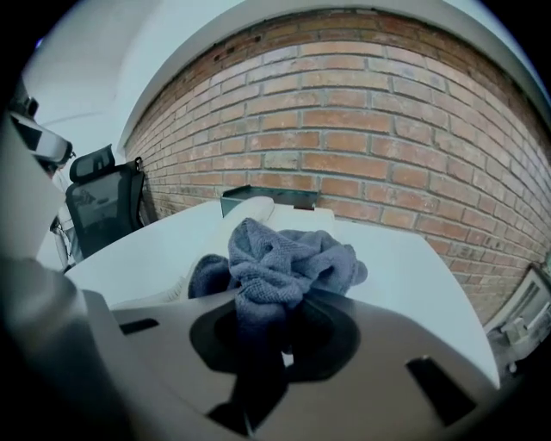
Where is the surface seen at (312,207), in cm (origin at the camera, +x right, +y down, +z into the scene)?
(6.3, -2.4, 23.5)

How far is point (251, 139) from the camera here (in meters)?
0.38

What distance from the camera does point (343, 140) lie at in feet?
0.93

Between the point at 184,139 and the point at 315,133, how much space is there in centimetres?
62.3

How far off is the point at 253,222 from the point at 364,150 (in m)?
0.34

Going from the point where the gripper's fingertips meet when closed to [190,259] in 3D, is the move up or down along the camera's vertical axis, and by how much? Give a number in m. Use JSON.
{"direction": "down", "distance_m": 0.023}

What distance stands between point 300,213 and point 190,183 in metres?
0.64

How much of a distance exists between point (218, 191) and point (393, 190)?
618mm

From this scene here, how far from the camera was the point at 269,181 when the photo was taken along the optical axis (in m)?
0.41

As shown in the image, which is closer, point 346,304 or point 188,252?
point 346,304

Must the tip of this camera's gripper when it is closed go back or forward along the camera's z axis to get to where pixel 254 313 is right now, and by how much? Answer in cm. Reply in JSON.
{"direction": "back", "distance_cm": 3.6}

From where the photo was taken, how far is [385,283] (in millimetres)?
161

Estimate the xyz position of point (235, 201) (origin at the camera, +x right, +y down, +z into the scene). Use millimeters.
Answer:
(-105, -44, 310)

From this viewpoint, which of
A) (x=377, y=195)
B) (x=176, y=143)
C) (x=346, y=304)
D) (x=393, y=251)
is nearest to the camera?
(x=346, y=304)

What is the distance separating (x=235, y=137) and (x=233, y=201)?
0.863ft

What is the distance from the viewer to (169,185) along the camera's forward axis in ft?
2.31

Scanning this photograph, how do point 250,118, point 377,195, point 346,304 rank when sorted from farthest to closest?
1. point 250,118
2. point 377,195
3. point 346,304

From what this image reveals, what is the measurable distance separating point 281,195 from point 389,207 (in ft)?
0.99

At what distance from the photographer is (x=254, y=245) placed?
0.09 metres

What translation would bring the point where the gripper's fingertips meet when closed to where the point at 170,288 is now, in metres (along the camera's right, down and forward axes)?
(-0.130, 0.035, 0.020)

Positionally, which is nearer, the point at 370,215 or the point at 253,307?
the point at 253,307

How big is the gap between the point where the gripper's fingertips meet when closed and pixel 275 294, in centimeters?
3.5

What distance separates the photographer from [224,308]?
0.215 feet

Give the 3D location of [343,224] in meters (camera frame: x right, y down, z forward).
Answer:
(0.185, 0.012, 0.344)

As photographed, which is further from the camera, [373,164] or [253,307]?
[373,164]

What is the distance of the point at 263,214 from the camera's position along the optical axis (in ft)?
0.64

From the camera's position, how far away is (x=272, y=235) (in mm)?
94
